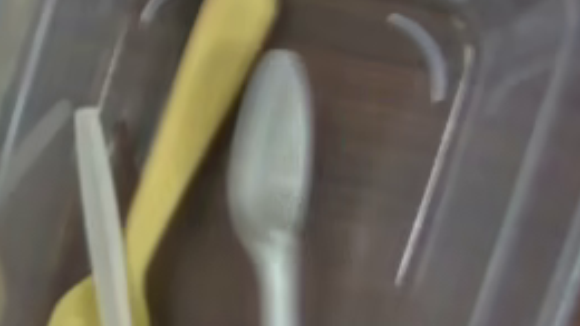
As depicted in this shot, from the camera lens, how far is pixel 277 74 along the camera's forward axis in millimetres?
238

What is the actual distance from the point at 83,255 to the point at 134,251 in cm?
2.6

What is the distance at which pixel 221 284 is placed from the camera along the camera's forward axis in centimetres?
24.7

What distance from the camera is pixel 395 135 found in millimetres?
250

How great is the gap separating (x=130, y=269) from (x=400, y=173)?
0.093m

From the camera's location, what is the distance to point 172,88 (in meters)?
0.238

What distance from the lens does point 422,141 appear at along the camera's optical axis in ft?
0.821

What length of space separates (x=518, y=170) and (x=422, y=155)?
0.029 meters

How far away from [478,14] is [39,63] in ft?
0.476

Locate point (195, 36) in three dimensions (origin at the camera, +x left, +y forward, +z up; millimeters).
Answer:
(31, 238, 41)

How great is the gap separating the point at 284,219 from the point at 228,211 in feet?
0.066

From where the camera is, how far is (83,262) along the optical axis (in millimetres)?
244

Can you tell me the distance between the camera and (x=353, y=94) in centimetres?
24.9

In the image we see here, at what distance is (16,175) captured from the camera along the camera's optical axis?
24.3 centimetres

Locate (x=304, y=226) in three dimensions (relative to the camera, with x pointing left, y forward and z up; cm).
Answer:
(-0.4, 24.8, -2.1)

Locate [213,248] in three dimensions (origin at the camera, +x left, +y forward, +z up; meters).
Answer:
(0.027, 0.247, -0.029)

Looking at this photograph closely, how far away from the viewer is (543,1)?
0.827 ft

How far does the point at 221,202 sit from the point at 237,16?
6.1 centimetres
